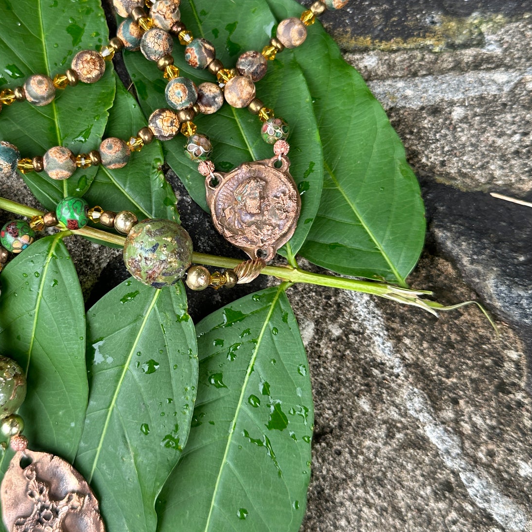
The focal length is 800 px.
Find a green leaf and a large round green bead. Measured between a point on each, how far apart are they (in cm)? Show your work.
Green leaf: at (46, 407), depth ≈ 19.0 cm
Large round green bead: at (158, 251), depth ≈ 18.1 cm
Gap in the image plane ≈ 4.6 cm
Depth gap = 19.0 - 18.1 = 0.9 cm
Straight-line distance = sqrt(gap in the image plane^2 + depth gap^2) = sqrt(4.6^2 + 0.9^2) = 4.7 cm
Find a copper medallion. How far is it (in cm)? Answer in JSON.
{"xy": [53, 519], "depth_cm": 18.5}
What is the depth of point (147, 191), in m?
0.197
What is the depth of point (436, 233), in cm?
20.7
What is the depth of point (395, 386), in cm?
20.9
